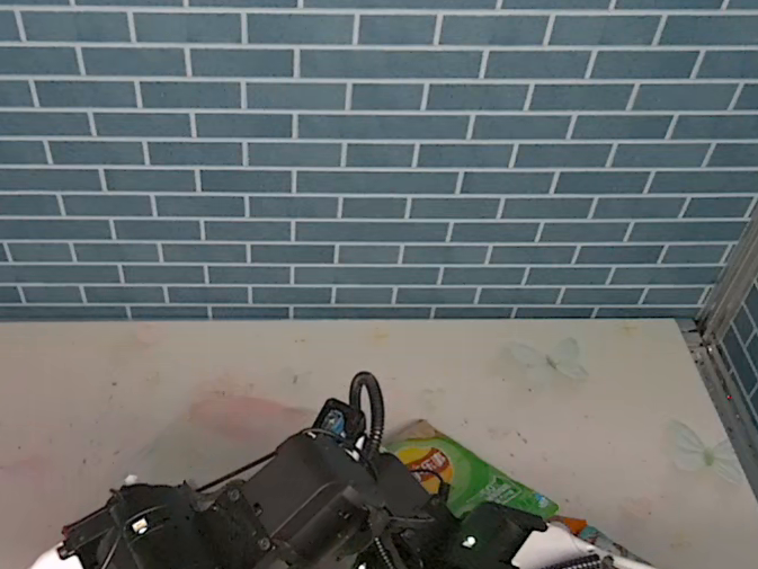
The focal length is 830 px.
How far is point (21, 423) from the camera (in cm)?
111.9
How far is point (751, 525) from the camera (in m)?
1.04
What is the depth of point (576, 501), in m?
1.05
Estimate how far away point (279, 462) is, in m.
0.47
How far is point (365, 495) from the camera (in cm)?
47.9
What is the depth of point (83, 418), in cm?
112.4
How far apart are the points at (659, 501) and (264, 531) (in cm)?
74.8
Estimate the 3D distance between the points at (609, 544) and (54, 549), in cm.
73.2
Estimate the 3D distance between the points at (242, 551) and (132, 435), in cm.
66.8
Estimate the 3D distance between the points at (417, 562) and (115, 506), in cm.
27.2
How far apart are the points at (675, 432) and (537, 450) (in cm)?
19.5
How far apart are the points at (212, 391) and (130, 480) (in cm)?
68.2
